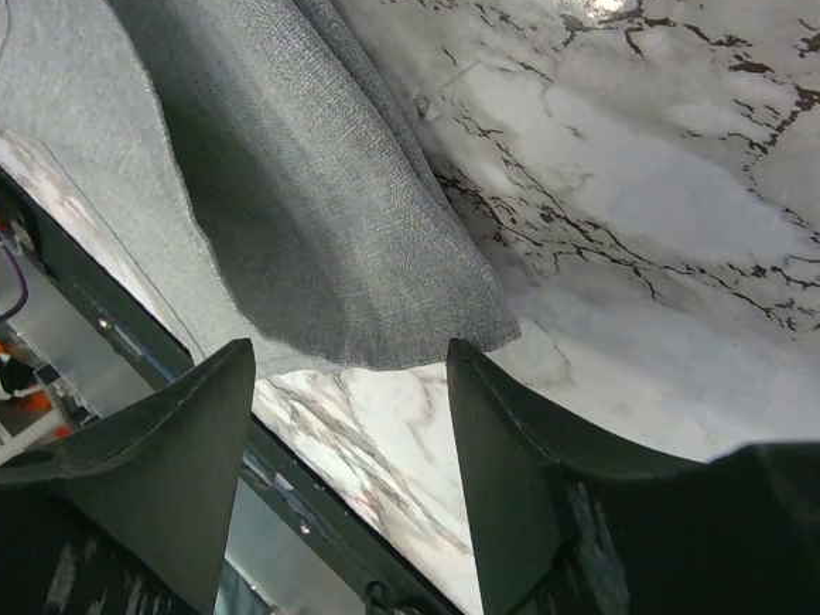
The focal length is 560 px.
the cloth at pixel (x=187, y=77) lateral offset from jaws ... 2.1 inches left
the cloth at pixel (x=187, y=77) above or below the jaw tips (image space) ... above
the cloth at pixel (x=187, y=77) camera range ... 7.2 inches
